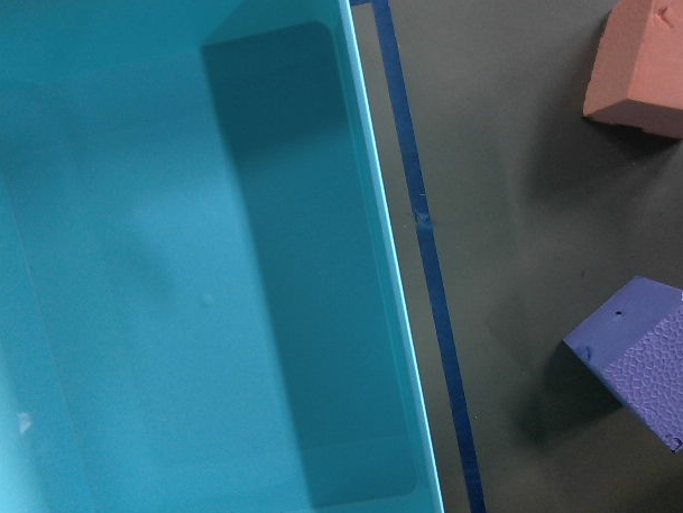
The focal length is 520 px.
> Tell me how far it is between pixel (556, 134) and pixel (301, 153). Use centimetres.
Approximately 15.2 centimetres.
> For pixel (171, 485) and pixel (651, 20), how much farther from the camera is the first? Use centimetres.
Approximately 8.5 centimetres.
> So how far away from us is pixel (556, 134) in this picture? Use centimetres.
Approximately 30.6 centimetres.
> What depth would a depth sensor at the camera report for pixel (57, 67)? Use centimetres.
Approximately 30.4 centimetres.
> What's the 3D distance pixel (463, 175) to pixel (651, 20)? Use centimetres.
Approximately 12.1 centimetres.
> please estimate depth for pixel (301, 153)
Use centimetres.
Approximately 31.6 centimetres.
